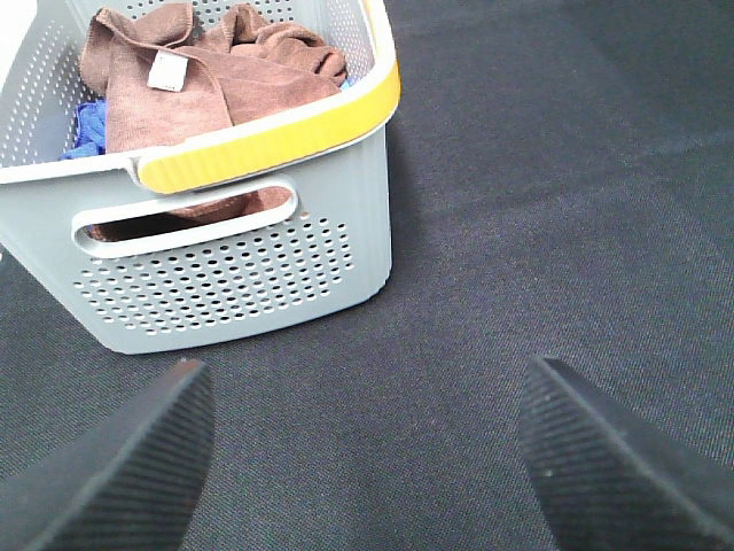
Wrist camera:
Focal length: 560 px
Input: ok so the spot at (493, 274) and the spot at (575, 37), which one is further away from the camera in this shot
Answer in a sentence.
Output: It would be the spot at (575, 37).
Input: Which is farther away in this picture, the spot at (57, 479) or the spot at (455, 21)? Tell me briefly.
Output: Looks like the spot at (455, 21).
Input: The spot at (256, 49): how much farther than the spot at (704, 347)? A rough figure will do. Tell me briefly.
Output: Something like 17 cm.
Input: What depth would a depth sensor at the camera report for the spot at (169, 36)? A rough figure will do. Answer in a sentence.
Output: It's about 56 cm away.
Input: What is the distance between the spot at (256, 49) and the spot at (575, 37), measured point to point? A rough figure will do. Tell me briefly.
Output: About 35 cm apart.
